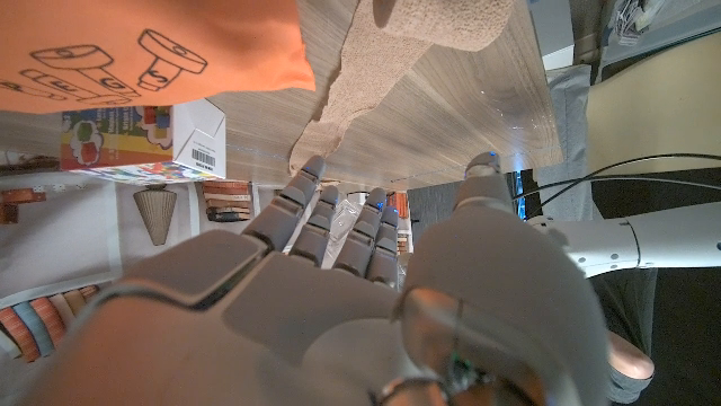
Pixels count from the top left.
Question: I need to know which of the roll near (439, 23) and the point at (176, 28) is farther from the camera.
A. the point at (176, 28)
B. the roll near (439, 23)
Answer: B

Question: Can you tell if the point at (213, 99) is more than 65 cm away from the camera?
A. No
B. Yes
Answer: A

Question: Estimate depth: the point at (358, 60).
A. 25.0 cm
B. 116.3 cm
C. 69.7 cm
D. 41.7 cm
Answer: A

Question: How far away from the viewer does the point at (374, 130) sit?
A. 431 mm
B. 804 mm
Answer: A

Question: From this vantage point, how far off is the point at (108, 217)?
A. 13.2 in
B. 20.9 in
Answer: B

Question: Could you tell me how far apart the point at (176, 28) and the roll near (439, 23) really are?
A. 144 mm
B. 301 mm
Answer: A

